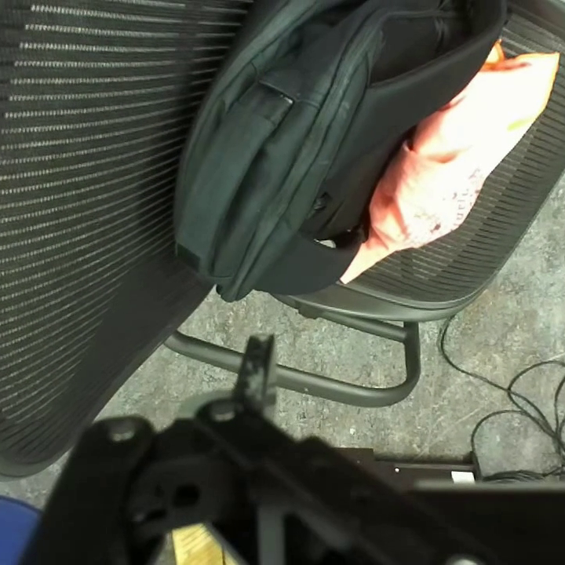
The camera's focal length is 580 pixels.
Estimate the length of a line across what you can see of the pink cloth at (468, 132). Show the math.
Physical size ≈ 31.7 cm
Opposite edges: (374, 263), (525, 55)
Apparent size = √((525 - 374)² + (263 - 55)²) = 257 px
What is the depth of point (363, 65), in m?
0.38
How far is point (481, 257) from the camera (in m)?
0.92
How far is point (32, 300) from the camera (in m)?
0.39
